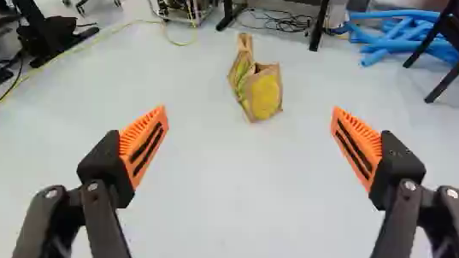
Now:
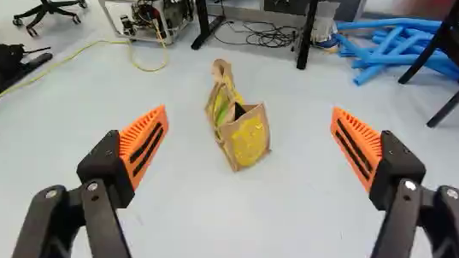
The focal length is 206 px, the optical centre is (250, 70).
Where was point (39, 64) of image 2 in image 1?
[89, 35]
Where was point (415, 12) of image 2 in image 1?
[425, 4]
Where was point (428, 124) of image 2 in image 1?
[426, 100]
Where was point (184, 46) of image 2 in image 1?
[210, 27]
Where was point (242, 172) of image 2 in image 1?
[256, 124]
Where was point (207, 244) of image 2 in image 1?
[227, 169]
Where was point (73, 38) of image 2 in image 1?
[114, 17]
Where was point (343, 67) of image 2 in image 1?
[352, 52]
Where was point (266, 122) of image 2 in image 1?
[279, 82]
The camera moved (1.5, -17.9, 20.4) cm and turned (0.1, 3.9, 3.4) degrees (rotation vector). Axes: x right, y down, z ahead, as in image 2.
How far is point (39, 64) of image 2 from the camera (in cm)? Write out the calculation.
In image 1: (89, 35)
Lens distortion: too large to triangulate
Estimated depth ≈ 157.2 cm
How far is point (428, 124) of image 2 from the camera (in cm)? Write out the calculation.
In image 1: (426, 100)
Lens distortion: small
Without the rotation = (426, 100) rotated by (-0.1, -3.9, -3.4) degrees = (404, 89)
Parallax in y = 89 - 124 = -35 px
Pixels from centre = 89 - 70 = 19 px
Depth = (focal length × move down - pixels from centre × move ahead) / parallax = (206 × (-17.9) - 19 × 20.4) / (-35) = (-3687.4 - 387.6) / (-35) = -4075 / (-35) = 116.4 cm
